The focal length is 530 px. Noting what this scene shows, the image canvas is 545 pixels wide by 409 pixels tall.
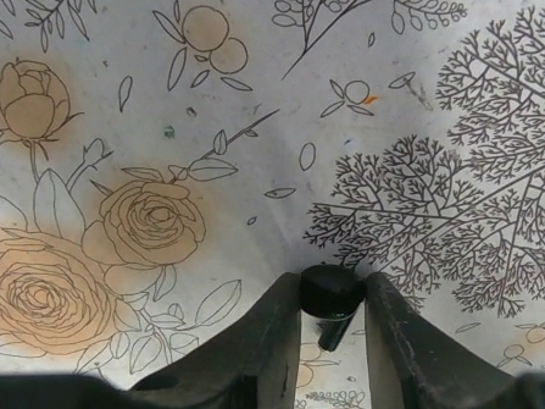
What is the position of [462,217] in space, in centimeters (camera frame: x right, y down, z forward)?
(5.1, 0.4, 13.8)

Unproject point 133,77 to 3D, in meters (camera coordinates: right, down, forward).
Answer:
(-0.031, -0.029, 0.125)

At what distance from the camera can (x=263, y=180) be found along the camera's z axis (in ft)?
0.44

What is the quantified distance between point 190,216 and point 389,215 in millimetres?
52

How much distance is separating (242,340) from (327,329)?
6.5 centimetres

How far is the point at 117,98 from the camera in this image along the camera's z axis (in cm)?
12.8

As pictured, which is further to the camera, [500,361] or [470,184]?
[500,361]

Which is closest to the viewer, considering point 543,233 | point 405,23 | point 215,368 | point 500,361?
point 215,368

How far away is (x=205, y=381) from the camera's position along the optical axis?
2.93 inches

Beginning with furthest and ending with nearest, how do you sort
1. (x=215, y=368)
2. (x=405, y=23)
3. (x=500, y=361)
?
1. (x=500, y=361)
2. (x=405, y=23)
3. (x=215, y=368)

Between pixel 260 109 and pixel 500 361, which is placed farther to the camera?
pixel 500 361

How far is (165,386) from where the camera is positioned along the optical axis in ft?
0.24

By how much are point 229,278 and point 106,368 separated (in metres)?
0.05

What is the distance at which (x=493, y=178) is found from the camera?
132 millimetres

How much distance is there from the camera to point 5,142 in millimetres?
134

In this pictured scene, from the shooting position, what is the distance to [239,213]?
0.14 metres

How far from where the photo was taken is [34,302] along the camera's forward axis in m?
0.16

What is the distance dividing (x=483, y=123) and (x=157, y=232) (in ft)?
0.29

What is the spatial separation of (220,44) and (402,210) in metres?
0.06

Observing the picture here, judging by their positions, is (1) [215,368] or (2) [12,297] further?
(2) [12,297]

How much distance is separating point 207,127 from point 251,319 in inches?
1.92

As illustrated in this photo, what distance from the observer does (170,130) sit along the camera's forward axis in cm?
13.1

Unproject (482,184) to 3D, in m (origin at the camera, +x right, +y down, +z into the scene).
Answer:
(0.055, -0.005, 0.133)
